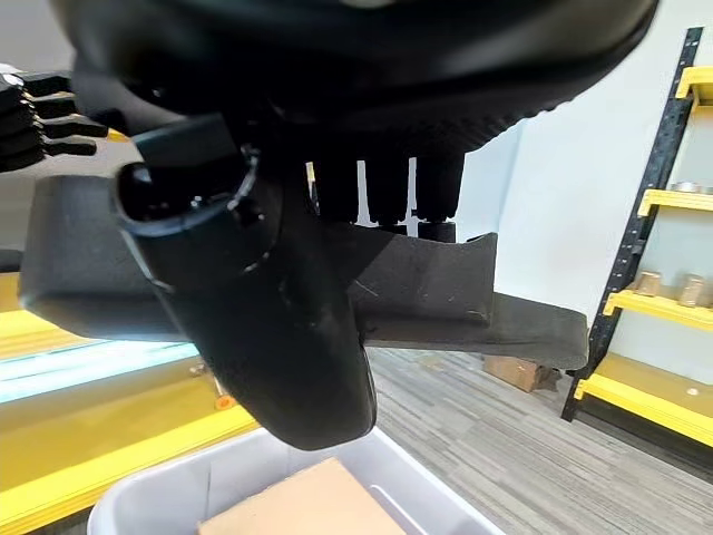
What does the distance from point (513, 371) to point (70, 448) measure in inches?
69.09

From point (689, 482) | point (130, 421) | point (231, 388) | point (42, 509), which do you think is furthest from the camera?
point (689, 482)

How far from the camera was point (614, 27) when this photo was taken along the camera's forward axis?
43 mm

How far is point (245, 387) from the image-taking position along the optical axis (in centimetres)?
7.1

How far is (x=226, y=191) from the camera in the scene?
5.4 centimetres

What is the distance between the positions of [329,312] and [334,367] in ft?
0.045

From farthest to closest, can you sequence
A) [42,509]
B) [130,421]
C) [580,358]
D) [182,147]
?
[130,421] > [42,509] > [580,358] > [182,147]

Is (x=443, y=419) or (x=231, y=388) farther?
(x=443, y=419)

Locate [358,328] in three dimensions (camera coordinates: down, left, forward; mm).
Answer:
(13, -1, 80)

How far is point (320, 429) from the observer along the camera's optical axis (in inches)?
3.23

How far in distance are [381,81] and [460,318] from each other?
60 millimetres

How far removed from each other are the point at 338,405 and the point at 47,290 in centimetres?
6.4

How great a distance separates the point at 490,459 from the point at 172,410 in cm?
113.4

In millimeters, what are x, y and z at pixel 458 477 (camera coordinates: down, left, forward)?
(716, -367, 1188)

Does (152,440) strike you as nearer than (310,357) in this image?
No

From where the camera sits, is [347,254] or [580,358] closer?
[347,254]

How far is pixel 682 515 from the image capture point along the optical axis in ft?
3.573

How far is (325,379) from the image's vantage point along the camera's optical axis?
0.073 meters

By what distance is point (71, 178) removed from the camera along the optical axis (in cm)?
7.0

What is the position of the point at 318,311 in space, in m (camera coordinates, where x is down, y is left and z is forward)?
(0.007, 0.007, 0.064)

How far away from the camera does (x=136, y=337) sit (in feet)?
0.248

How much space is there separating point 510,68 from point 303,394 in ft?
0.229

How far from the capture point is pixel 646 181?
4.012 feet
